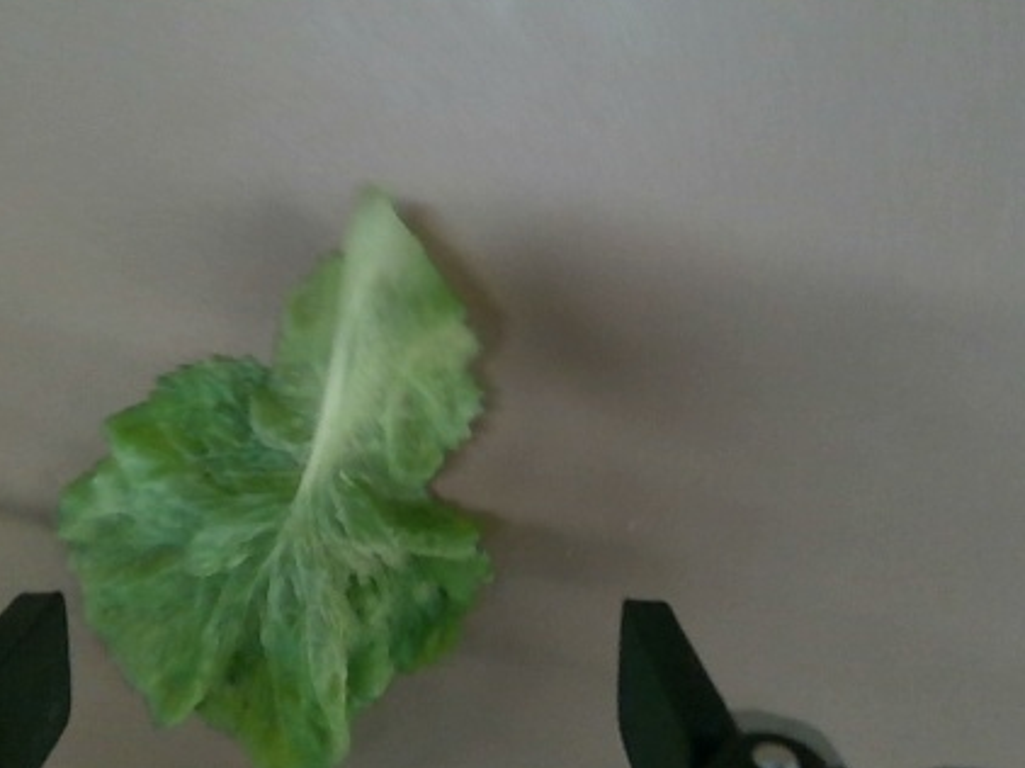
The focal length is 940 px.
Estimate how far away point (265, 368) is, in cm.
27.0
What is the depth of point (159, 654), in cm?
27.6
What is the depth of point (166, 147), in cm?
26.4
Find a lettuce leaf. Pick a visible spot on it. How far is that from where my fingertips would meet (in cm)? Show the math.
Where the fingertips would meet: at (351, 620), depth ~ 16.4 cm
Lettuce leaf: at (265, 552), depth ~ 25.9 cm
Forward = object depth - fingertip depth = 25.9 - 16.4 = 9.5 cm
Right of the fingertips ~ -3.0 cm
Down from the fingertips ~ 1.6 cm
Distance = sqrt(forward**2 + right**2 + down**2) = sqrt(9.5**2 + (-3.0)**2 + 1.6**2) = 10.1 cm
